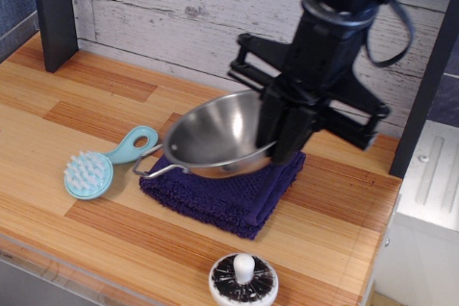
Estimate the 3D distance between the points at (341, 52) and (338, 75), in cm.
2.9
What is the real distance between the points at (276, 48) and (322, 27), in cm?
4.6
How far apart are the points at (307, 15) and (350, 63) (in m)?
0.055
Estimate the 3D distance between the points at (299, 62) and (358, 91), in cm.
3.9
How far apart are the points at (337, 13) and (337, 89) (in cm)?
4.8
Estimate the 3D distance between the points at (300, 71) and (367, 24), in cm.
4.6
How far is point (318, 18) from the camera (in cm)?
30.9
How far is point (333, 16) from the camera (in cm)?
30.6
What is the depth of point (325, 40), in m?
0.323
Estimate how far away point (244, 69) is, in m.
0.373
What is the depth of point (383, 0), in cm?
30.1
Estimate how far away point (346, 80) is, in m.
0.349
